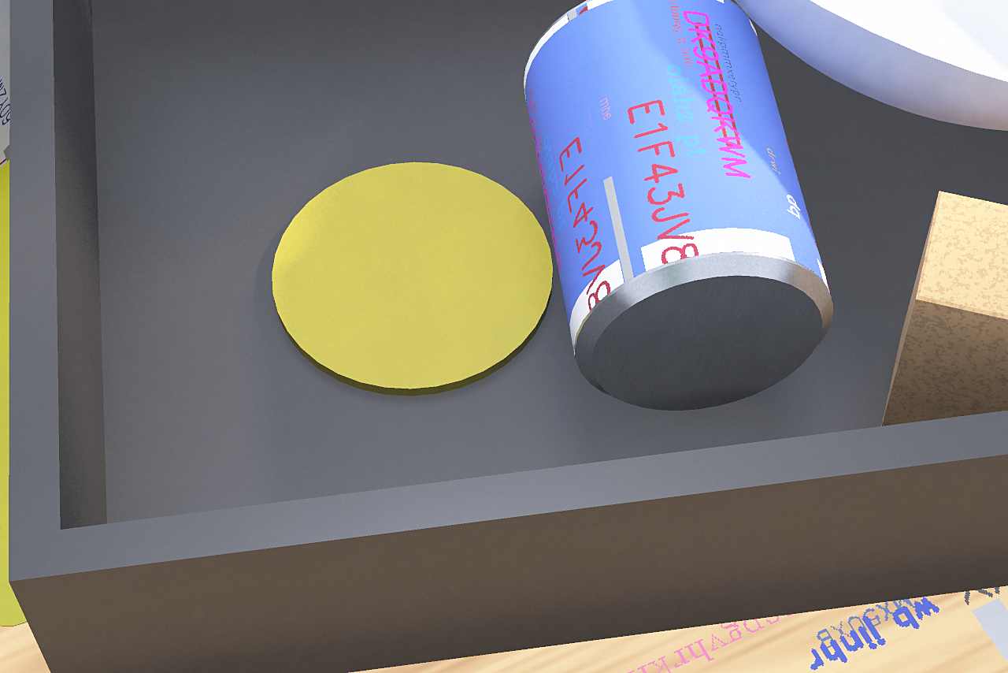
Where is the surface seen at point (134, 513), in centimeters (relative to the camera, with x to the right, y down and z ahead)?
(-10.7, 5.1, 58.1)

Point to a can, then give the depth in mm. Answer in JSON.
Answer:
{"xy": [673, 203], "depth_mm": 549}

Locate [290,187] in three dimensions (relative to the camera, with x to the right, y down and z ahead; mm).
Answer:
(-69, -48, 648)

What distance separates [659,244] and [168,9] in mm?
235

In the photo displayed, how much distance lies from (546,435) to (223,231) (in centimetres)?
12.7

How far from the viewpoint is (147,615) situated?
0.512 meters

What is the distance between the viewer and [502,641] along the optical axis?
1.811 feet

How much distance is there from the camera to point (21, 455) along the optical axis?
0.508 metres

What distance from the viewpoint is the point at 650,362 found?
56.9 cm

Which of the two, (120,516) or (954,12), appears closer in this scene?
(120,516)

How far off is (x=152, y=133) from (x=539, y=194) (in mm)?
130

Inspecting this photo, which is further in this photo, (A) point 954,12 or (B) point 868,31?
(A) point 954,12

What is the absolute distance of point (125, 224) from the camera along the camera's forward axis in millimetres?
641

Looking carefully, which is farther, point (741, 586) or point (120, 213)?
point (120, 213)

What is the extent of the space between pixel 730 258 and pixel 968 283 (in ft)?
0.209

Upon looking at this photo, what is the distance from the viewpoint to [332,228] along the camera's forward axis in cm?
63.4

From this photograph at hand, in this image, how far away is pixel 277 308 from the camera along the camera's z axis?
0.616 meters

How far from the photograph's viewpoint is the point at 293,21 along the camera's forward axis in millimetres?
690
